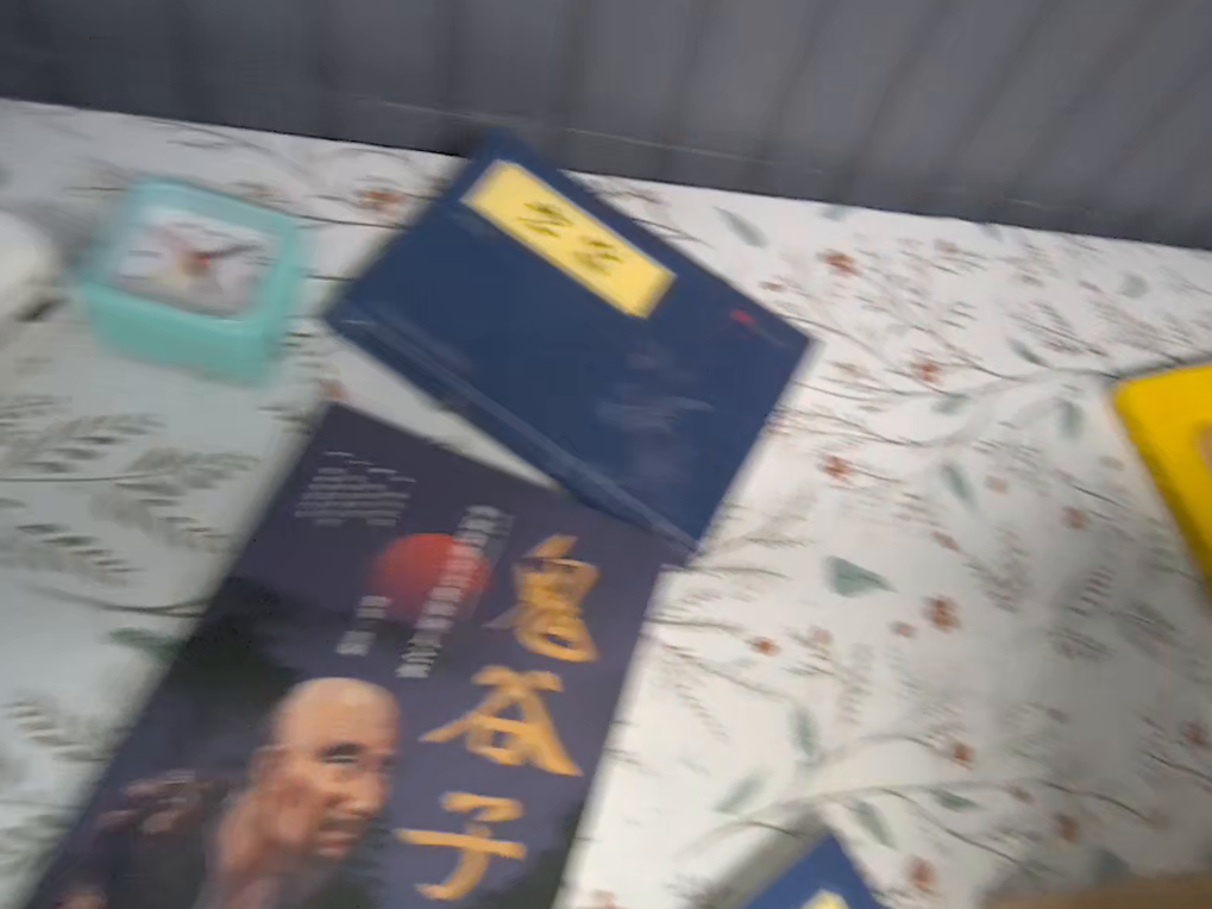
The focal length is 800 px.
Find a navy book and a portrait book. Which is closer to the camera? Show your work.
Navy book: at (600, 352), depth ≈ 35.9 cm
Portrait book: at (338, 794), depth ≈ 25.7 cm
Comparison: 25.7 < 35.9
Answer: portrait book
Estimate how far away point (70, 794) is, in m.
0.249
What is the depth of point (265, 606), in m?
0.274
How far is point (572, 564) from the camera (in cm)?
31.0
